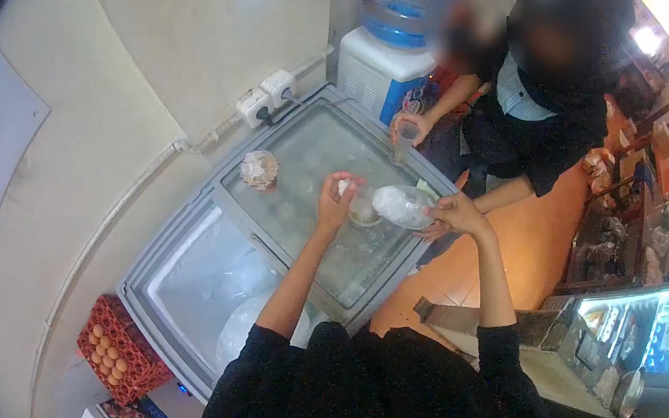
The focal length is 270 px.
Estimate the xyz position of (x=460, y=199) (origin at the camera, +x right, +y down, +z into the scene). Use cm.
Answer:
(23.3, -1.9, 45.6)

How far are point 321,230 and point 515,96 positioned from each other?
1.734 ft

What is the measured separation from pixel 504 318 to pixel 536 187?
0.362 meters

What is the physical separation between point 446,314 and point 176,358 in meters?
1.296

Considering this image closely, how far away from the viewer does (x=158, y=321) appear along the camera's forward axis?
1.907ft

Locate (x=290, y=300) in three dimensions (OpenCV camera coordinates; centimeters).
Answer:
(-7.8, 15.7, 44.1)

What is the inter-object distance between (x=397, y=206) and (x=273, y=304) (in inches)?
12.15

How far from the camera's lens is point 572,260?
1.380 meters

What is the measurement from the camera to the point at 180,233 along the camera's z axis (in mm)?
659

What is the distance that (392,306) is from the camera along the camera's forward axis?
1362 millimetres

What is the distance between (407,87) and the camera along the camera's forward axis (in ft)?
2.543

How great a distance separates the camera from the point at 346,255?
639mm

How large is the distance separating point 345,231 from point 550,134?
0.560 meters

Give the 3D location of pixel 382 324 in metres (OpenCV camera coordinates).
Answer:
(0.248, 0.615, 1.313)

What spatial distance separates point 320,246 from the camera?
1.635ft

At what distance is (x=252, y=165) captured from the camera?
1.861ft

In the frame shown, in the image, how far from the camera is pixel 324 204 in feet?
1.711

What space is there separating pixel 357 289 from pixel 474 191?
1.800 feet
